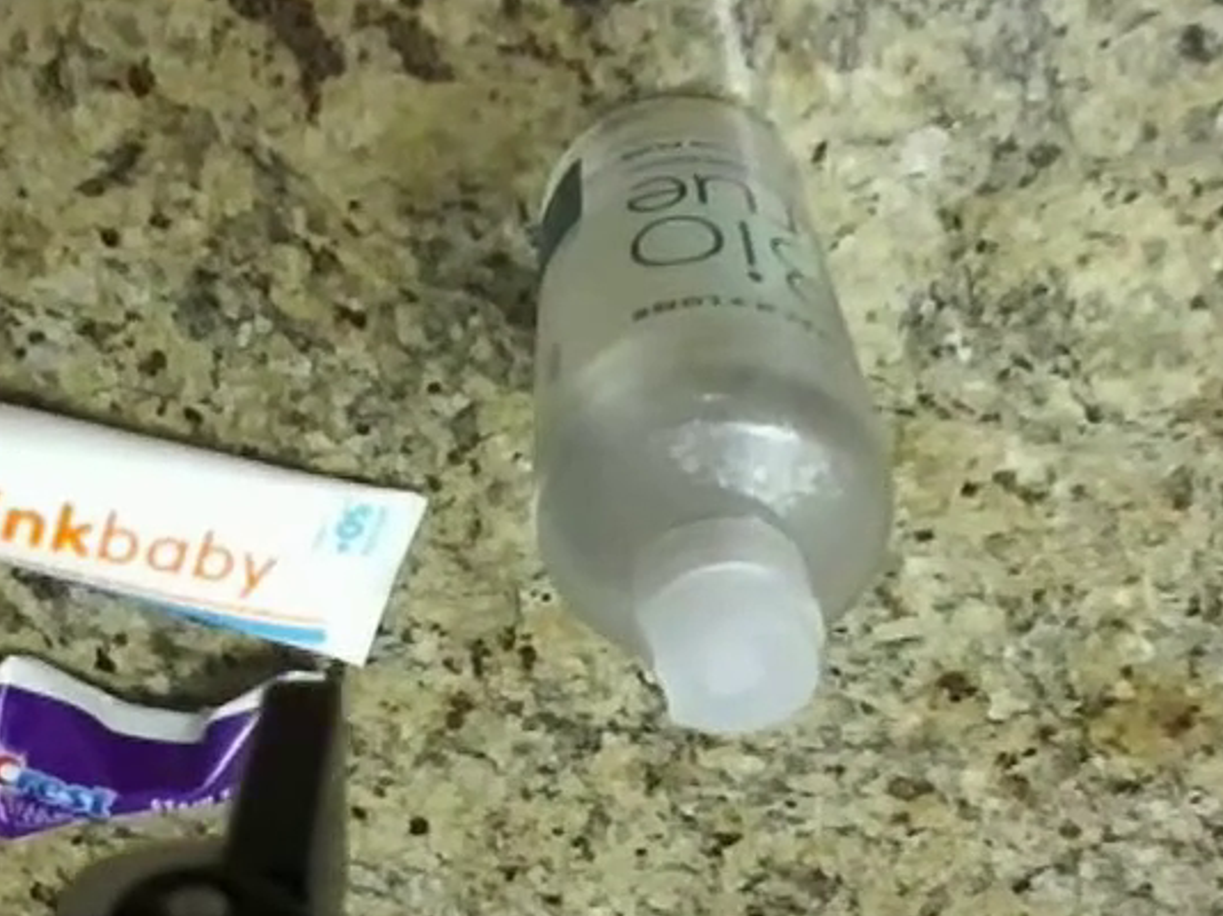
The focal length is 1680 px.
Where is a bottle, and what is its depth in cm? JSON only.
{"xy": [715, 482], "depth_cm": 25.2}
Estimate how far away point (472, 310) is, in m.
0.39
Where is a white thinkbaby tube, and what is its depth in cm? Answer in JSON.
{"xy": [257, 546], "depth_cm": 40.4}
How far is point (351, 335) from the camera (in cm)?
38.9
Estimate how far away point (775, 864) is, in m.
0.48
